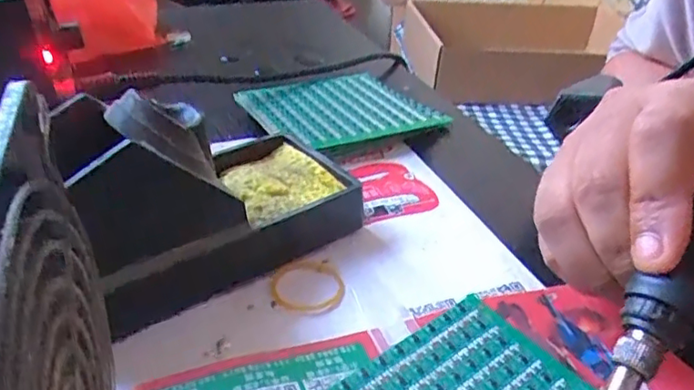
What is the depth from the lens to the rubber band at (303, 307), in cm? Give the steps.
Edges: (269, 286), (345, 286)
Actual size across the line of sight ≈ 3.3 cm
Apparent size = 345 - 269 = 76 px
Focal length ≈ 590 px
Distance from the camera = focal length × actual size / apparent size = 590 × 3.3 / 76 = 25.6 cm
